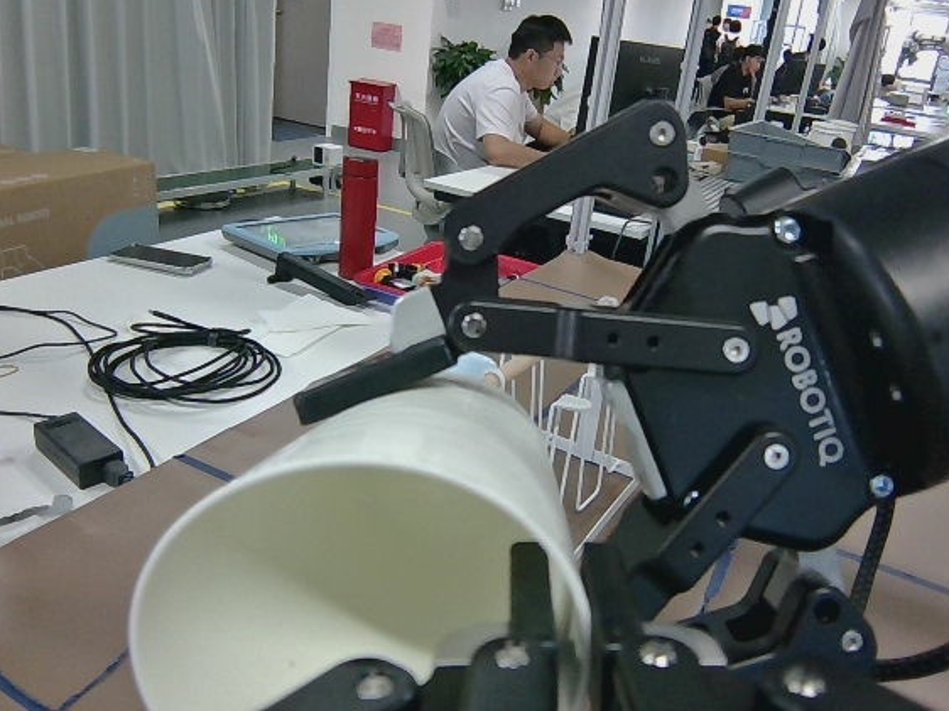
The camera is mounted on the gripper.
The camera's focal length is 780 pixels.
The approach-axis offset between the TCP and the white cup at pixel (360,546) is 23 mm.
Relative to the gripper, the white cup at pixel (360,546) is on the left.
